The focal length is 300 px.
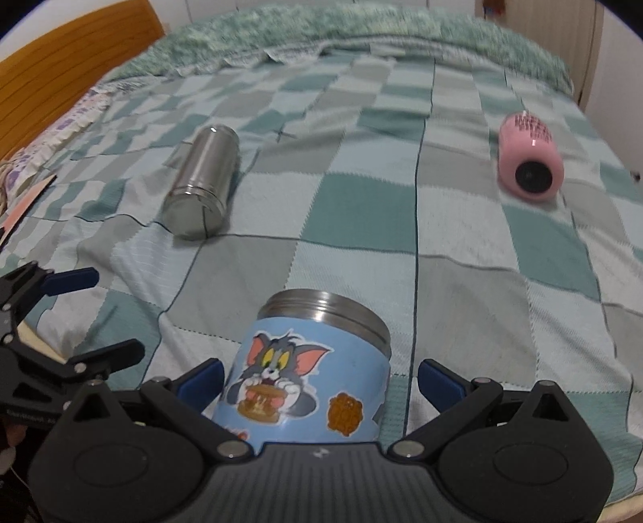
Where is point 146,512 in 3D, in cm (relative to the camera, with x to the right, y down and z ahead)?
(-3.0, 3.8, 3.3)

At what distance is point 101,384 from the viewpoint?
0.231 feet

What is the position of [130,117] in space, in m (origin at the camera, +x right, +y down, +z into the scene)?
(-0.522, -0.463, 0.581)

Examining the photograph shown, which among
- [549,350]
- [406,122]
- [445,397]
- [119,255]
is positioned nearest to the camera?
[445,397]

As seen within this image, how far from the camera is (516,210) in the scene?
264 millimetres

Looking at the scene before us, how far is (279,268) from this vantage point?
24.4cm

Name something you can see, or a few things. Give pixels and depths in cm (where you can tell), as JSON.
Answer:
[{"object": "blue cartoon-sticker cup", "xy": [308, 374], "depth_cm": 11.5}, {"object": "wooden headboard", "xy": [68, 68]}]

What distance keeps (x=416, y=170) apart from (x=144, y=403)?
1.080 feet

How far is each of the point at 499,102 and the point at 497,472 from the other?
0.636 meters

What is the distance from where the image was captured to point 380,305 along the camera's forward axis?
21.6cm

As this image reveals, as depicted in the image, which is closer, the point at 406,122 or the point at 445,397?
the point at 445,397

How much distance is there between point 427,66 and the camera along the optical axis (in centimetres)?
55.6

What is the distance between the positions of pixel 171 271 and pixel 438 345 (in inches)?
9.37

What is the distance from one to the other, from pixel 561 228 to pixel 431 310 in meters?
0.200

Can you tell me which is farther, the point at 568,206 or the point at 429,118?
the point at 429,118

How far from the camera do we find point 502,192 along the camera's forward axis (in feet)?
0.926

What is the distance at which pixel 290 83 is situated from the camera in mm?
511

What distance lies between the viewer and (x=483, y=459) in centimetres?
4.8
